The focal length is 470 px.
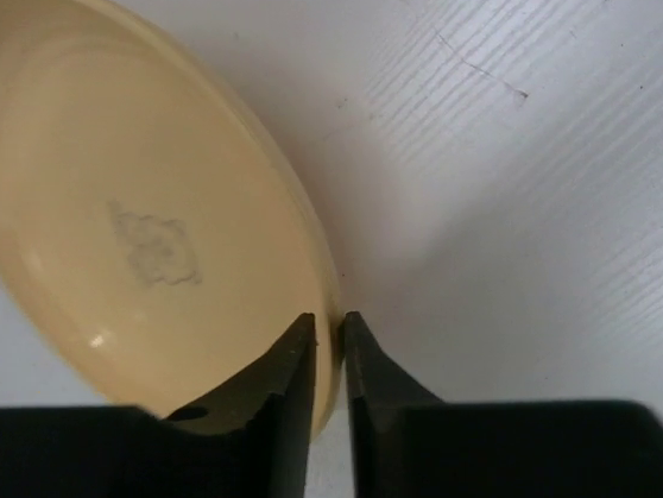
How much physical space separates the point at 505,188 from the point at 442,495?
0.151m

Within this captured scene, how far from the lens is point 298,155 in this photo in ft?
0.612

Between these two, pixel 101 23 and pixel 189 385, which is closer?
pixel 101 23

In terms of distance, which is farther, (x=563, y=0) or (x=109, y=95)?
(x=109, y=95)

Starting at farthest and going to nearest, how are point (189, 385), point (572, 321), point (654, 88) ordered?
point (189, 385) → point (572, 321) → point (654, 88)

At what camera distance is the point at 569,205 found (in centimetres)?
15.9

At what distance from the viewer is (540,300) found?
17.1 centimetres

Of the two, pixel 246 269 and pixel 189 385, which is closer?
pixel 246 269

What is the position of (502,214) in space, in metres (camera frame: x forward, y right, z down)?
(0.168, 0.062, -0.012)

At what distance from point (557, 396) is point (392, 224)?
93 millimetres

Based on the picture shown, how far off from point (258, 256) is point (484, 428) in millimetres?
151

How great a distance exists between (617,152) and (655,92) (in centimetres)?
2.0

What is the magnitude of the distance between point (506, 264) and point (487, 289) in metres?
0.012

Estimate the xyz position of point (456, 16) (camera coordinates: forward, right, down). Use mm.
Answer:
(156, 42, -78)

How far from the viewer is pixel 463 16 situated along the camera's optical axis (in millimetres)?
156

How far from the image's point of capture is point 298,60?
0.178 meters

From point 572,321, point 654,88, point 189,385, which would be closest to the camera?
point 654,88

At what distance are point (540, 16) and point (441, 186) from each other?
0.204ft

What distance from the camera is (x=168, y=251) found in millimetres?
196

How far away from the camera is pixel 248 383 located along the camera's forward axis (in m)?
0.089

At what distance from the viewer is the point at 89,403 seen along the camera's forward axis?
270 mm

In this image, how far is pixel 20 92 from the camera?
0.184 m

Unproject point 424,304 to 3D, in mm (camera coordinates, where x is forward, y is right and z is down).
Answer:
(187, 37, 22)
